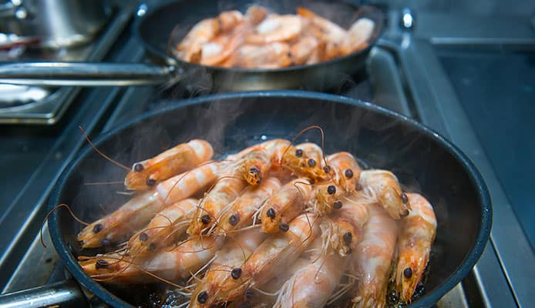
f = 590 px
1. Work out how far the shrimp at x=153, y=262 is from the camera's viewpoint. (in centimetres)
40.7cm
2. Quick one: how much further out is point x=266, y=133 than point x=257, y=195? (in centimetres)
10.2cm
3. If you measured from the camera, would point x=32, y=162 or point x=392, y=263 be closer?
point x=392, y=263
